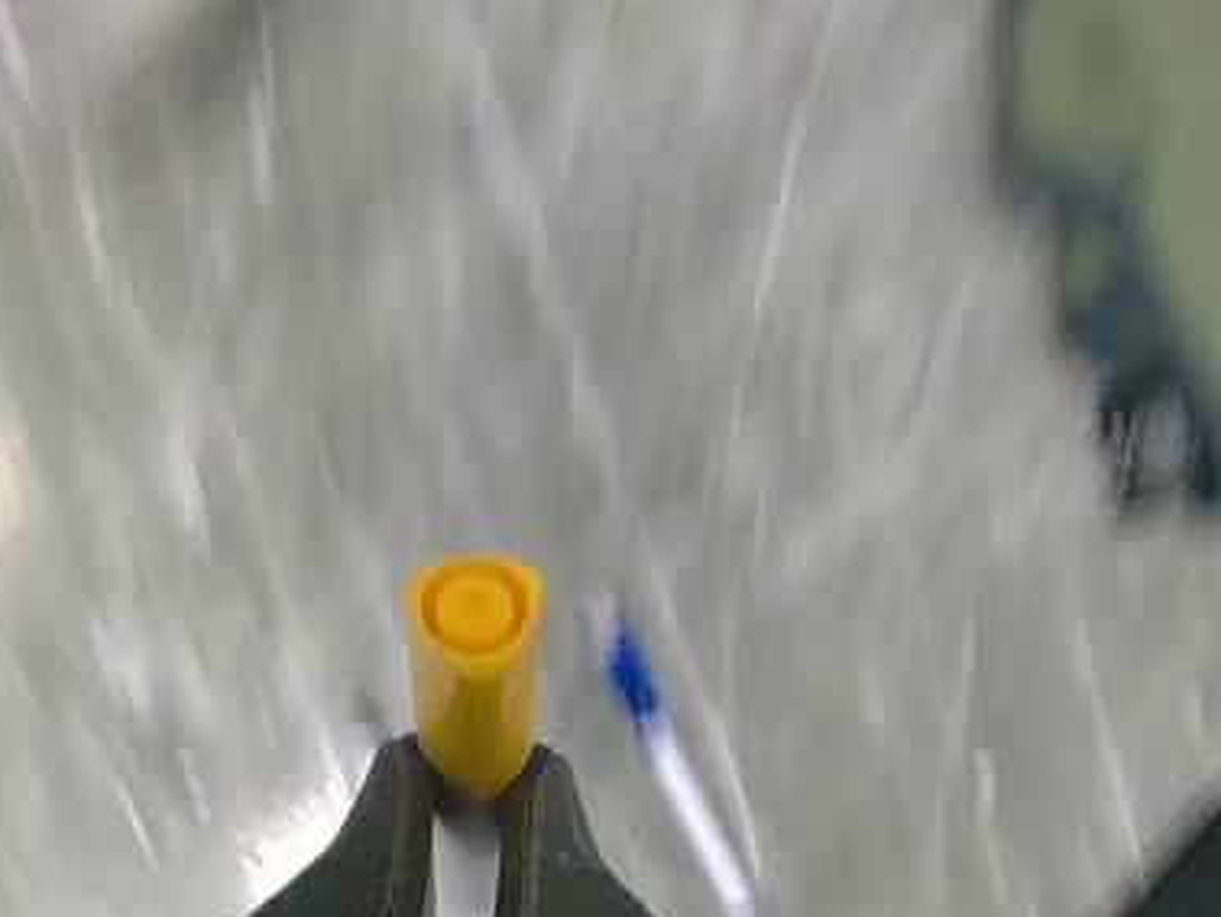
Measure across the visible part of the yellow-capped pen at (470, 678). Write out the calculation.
Real size ≈ 1.2 cm
Edges: (409, 678), (539, 678)
Size in pixels = 539 - 409 = 130 px
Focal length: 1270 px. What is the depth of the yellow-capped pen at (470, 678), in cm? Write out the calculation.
Depth = focal length × real size / size in pixels = 1270 × 1.2 / 130 = 11.7 cm
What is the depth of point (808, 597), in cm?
38.2
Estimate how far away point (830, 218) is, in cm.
36.5
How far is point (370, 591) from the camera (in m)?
0.347
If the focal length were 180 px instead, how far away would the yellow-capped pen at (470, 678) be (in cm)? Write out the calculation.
Depth = focal length × real size / size in pixels = 180 × 1.2 / 130 = 1.7 cm
